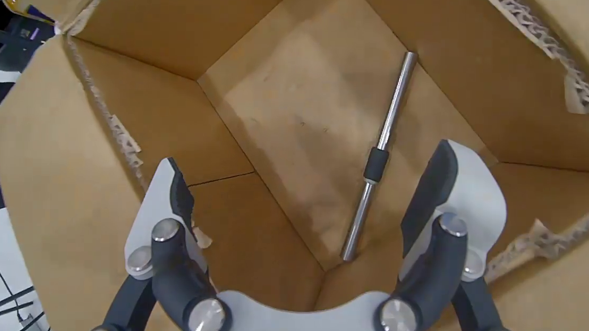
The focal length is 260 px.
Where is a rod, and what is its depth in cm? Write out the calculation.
Position in the image: (377, 160)
Opposite edges: (343, 260), (414, 52)
Size in the image = √((414 − 343)² + (260 − 52)²) = 220 px
Actual size ≈ 22.5 cm
Distance from the camera = focal length × actual size ÷ size in the image = 260 × 22.5 ÷ 220 = 26.6 cm
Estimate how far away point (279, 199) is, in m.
0.301
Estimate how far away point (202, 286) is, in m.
0.067
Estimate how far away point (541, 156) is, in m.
0.169
